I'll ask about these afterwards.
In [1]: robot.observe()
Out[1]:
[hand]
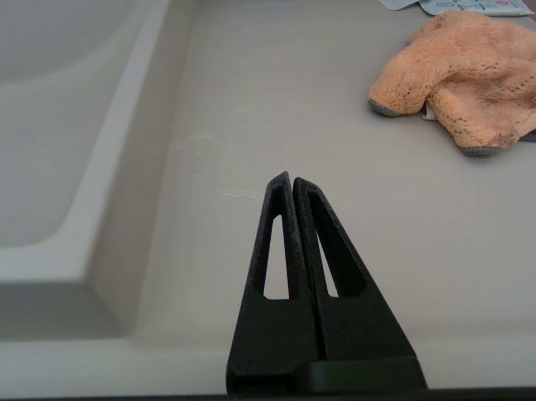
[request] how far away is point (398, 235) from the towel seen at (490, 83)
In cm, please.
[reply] 14.0
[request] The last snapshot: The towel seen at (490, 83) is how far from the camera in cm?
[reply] 25.7
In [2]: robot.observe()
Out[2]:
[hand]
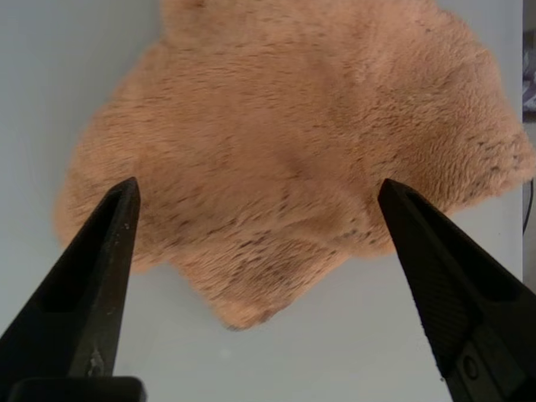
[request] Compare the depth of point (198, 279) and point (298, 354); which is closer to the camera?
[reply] point (198, 279)
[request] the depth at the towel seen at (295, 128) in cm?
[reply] 15.3
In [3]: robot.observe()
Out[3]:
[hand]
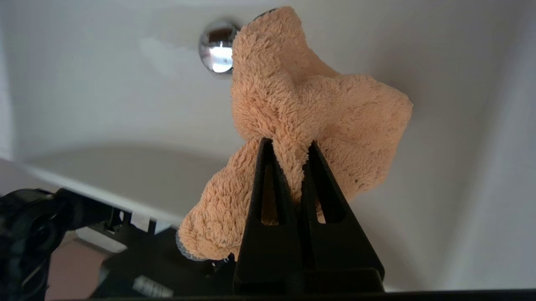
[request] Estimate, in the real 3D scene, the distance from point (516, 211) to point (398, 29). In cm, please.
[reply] 18.9
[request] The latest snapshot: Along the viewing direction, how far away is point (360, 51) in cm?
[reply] 28.0
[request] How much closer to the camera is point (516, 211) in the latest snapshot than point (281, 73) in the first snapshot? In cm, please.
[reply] 8.4
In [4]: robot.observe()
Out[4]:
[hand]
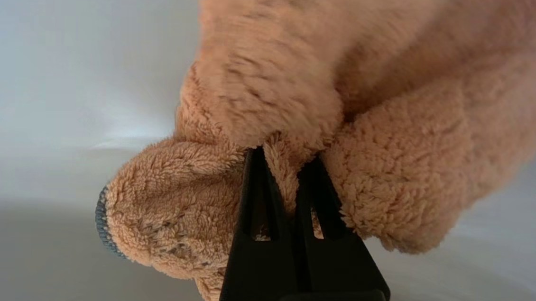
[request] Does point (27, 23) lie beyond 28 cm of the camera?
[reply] no
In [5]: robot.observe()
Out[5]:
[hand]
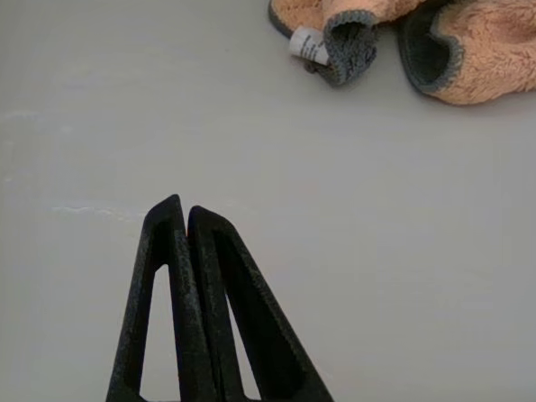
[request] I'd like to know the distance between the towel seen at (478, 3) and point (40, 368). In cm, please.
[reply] 24.2
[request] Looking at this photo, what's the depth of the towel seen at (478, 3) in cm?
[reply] 28.6
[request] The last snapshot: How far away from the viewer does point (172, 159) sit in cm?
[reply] 24.5
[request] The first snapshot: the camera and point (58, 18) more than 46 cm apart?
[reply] no
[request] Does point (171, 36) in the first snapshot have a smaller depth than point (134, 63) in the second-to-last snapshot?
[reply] no
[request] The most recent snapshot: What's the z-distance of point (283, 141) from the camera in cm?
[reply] 26.3
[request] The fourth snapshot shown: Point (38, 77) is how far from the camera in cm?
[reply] 13.1
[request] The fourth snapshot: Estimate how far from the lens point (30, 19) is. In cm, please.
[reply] 11.8
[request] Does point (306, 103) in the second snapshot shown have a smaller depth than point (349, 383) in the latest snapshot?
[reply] yes
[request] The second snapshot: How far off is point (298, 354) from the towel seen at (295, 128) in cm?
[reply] 11.7
